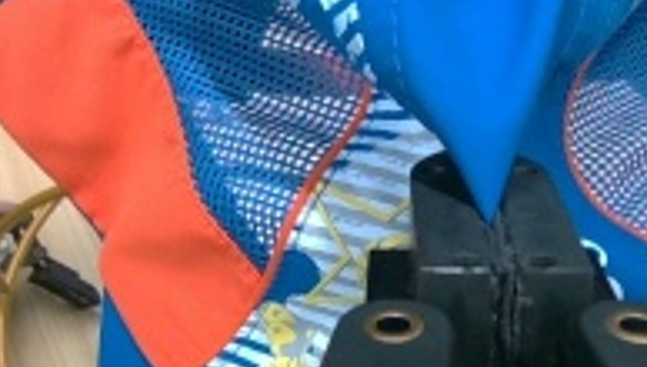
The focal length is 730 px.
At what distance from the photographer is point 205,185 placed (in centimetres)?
13.8

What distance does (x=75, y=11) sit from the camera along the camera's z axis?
0.149 m

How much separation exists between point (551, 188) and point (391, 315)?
3.7 centimetres

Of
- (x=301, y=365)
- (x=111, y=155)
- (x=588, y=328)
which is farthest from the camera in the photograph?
(x=111, y=155)

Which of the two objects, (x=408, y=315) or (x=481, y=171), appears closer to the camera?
(x=408, y=315)

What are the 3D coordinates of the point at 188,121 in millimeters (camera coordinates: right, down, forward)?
(-25, -12, 142)

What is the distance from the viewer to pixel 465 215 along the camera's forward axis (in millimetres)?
94

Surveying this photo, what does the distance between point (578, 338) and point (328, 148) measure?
0.235 ft

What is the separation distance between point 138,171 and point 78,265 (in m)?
0.368

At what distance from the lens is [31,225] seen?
0.436 meters

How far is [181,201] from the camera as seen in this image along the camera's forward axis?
5.44 inches

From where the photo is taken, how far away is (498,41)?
103 millimetres

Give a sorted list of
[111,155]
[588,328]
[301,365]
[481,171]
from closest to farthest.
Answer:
[588,328], [481,171], [301,365], [111,155]

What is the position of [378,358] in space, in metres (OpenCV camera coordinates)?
(0.005, 0.016, 0.068)

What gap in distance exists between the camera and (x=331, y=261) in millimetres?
130

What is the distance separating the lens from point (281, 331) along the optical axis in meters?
0.129

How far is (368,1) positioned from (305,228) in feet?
0.148

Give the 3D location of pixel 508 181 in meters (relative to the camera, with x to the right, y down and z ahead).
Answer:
(0.027, 0.000, 0.104)

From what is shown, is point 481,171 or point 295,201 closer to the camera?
point 481,171

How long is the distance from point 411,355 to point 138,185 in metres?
0.089

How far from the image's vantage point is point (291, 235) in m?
0.133

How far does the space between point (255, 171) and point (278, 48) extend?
23mm
